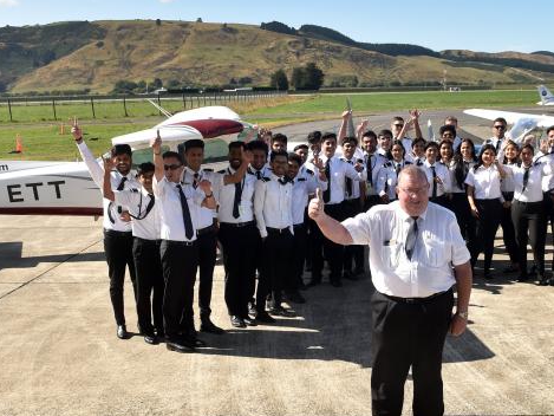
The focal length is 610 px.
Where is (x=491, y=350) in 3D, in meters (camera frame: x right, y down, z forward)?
(2.11, 1.40, 5.72)

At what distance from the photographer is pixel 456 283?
3.78 meters

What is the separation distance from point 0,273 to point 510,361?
763 centimetres

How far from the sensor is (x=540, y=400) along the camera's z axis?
4664mm

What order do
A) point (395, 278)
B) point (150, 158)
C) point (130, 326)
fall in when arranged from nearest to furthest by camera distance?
point (395, 278) < point (130, 326) < point (150, 158)

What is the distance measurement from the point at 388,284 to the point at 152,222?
10.3ft

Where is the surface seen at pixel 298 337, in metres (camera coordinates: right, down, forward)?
(0.24, 1.38, 6.43)

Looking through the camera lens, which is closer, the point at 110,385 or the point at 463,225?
the point at 110,385

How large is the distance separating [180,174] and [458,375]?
3212mm

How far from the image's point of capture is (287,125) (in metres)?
40.8

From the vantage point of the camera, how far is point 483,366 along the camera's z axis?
17.6ft

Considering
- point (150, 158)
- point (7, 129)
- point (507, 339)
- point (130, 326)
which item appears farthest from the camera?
point (7, 129)

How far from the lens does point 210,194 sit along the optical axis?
19.7 feet

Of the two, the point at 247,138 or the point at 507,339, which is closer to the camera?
the point at 507,339

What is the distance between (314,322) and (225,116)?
14.9 feet

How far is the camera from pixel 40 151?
28.3 meters

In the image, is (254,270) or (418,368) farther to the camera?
(254,270)

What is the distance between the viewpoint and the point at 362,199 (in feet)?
27.8

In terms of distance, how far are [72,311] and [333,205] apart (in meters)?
3.54

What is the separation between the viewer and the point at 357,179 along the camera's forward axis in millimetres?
8426

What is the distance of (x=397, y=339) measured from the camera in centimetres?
373

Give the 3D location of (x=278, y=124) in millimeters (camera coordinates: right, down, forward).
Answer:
(200, -5677, 42212)

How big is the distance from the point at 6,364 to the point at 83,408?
57.6 inches
